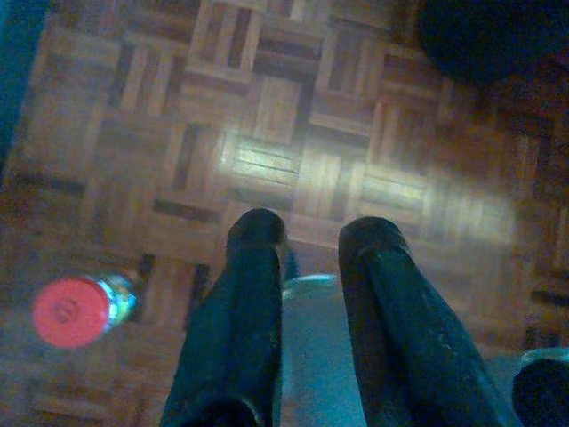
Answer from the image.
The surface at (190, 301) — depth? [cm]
Maybe 62.2 cm.
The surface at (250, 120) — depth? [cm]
Maybe 64.1 cm.
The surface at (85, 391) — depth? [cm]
Maybe 58.9 cm.
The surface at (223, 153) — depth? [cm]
Maybe 63.8 cm.
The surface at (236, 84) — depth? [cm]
Maybe 64.2 cm.
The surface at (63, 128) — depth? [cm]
Maybe 60.8 cm.
